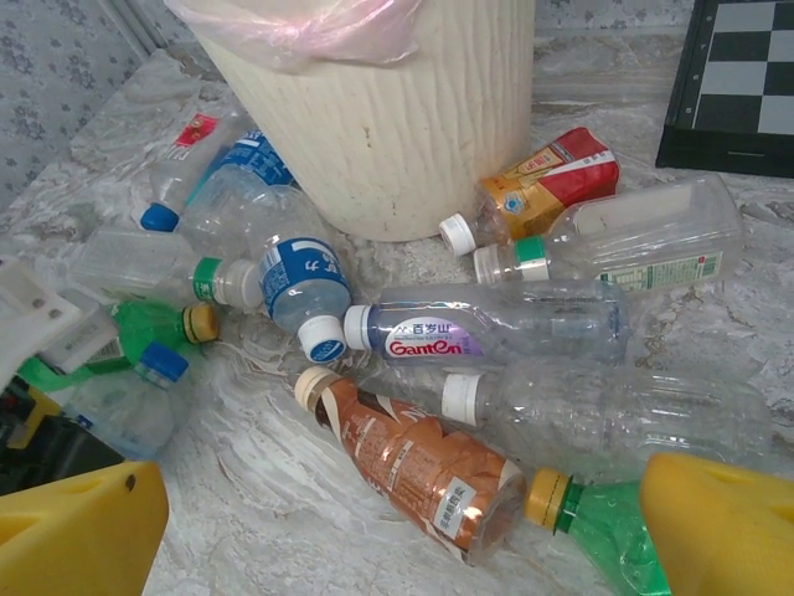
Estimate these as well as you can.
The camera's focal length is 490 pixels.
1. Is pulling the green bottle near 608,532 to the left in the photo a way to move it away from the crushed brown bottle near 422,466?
no
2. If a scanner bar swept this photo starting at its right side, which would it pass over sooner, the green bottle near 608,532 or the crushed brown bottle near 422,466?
the green bottle
